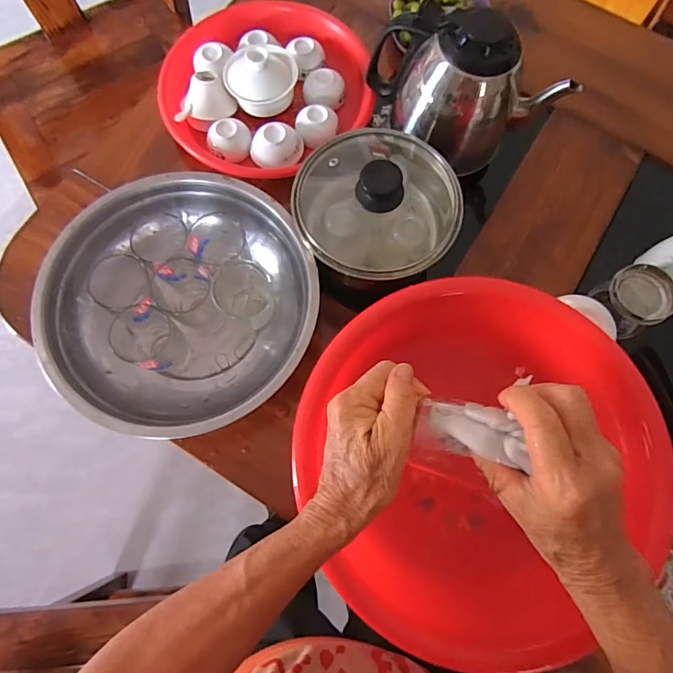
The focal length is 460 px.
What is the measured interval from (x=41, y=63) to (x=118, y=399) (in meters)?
1.00

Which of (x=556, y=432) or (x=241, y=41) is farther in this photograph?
(x=241, y=41)

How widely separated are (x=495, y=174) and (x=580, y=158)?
108 millimetres

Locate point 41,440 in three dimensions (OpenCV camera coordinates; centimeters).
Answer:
(-74.1, 26.2, 115.7)

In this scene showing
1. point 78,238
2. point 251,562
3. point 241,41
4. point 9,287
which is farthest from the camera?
point 241,41

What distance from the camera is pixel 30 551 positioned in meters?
1.12

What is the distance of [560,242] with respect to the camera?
524 mm

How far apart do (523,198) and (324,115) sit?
0.26m

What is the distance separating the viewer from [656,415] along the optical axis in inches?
15.15

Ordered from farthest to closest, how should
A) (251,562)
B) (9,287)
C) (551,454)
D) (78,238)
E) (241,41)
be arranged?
(241,41), (9,287), (78,238), (251,562), (551,454)

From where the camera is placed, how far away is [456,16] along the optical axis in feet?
1.41

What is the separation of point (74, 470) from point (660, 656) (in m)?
1.23

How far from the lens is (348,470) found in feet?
0.93

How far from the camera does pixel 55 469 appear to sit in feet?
3.78

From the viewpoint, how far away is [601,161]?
557mm

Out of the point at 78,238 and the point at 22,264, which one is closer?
the point at 78,238

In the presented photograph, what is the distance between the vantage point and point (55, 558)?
3.664 ft

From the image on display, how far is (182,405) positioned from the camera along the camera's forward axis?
454 millimetres

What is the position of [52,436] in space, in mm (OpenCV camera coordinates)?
(-716, 252, 1158)

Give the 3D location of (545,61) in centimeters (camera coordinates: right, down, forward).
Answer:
(27.5, -36.2, 60.6)

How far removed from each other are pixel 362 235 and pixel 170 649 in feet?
1.26

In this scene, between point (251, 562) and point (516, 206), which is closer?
point (251, 562)

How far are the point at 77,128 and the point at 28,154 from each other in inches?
4.51
